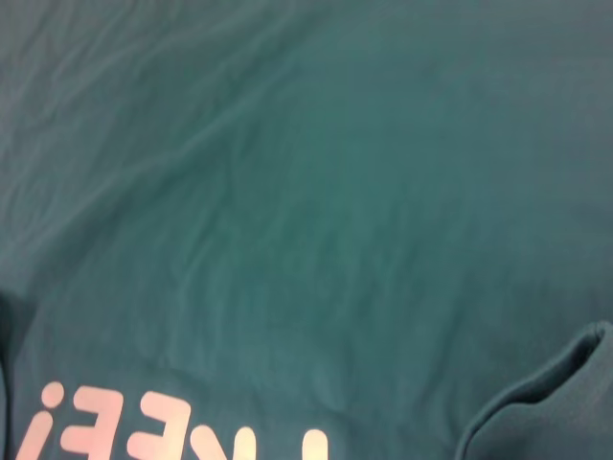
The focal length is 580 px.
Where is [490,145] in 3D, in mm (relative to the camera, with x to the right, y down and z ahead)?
(94, -46, 307)

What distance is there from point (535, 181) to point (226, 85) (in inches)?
7.85

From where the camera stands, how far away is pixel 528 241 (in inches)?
11.05

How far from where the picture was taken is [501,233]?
0.286m

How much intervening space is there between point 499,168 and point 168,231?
188 mm

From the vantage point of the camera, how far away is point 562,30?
323 millimetres

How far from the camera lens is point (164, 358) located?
0.308 metres

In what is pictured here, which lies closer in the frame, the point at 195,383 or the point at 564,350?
the point at 564,350

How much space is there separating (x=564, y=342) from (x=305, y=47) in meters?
0.231

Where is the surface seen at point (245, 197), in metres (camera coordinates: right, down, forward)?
(-0.039, -0.020, 0.336)

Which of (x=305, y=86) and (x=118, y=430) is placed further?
(x=305, y=86)

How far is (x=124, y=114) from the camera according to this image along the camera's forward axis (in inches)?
15.37

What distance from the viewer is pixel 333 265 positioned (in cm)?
30.3

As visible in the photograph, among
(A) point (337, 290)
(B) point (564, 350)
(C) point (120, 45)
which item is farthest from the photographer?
(C) point (120, 45)

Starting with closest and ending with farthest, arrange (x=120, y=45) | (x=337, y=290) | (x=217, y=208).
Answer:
(x=337, y=290), (x=217, y=208), (x=120, y=45)

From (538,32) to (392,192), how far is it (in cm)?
12.3

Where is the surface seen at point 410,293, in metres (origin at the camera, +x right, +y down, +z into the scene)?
(0.048, 0.030, 0.286)

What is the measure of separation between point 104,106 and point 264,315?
0.652 ft

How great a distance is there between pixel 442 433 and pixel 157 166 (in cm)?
22.8

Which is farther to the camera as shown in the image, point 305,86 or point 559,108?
point 305,86

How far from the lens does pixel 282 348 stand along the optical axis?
0.292m

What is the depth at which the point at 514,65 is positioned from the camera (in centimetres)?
32.2

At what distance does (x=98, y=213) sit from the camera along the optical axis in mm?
360
